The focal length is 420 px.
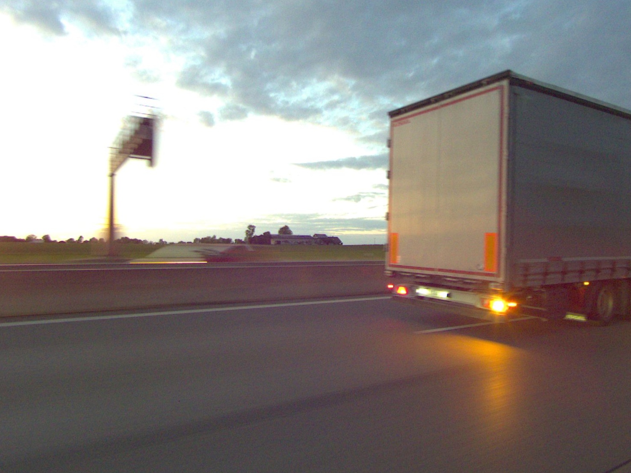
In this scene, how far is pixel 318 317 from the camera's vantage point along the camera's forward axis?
776cm

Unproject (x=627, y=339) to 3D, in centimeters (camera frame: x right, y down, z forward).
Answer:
(497, 159, 706)

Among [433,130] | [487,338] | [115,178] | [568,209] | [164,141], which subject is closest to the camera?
[433,130]

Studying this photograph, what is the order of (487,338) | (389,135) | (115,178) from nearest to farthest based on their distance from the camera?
(389,135) < (487,338) < (115,178)

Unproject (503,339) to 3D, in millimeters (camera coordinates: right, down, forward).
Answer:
(2926, 1545, 6807)

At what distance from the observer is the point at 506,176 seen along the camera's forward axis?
639cm

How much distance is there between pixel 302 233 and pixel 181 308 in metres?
3.27

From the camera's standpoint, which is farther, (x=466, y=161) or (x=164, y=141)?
(x=164, y=141)

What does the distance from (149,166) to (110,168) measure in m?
5.94

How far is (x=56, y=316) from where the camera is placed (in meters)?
7.63

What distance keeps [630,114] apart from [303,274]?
7.60 metres

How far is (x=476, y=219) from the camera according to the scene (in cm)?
603

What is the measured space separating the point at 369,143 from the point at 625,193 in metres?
5.52

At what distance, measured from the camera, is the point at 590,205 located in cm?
786

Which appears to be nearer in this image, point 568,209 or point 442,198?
point 442,198

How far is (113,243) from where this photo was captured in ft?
90.8

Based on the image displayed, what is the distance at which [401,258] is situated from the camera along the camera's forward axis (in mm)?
5973

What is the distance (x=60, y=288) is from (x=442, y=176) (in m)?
7.22

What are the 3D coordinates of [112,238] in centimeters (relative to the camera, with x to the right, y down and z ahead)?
(-1362, 13, 2767)

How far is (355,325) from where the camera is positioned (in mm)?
7382

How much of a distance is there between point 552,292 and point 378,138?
12.4ft

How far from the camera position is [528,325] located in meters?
7.63

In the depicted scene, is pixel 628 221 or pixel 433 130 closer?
pixel 433 130
